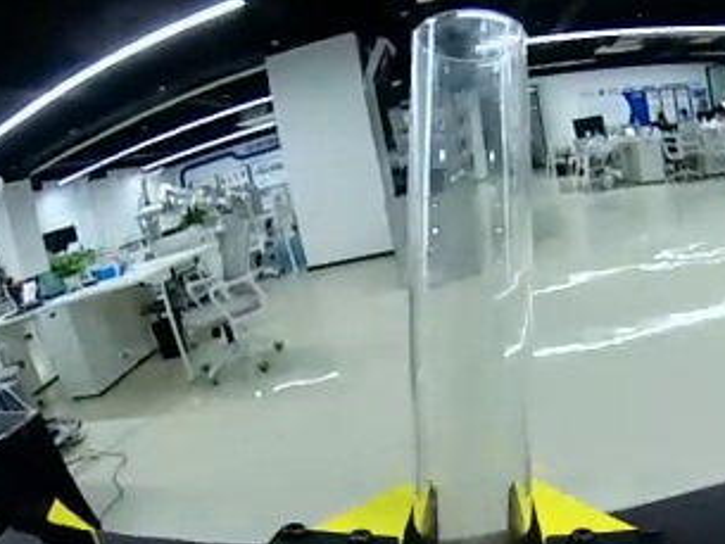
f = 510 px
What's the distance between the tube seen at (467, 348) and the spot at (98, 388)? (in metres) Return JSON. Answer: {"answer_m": 3.94}
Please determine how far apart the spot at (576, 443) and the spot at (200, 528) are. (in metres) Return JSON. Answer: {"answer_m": 1.45}
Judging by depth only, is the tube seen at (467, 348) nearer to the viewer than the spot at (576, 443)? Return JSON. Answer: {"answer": true}
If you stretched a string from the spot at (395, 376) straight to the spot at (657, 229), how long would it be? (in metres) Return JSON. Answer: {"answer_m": 2.83}
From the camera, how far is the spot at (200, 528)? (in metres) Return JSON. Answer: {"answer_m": 1.65}
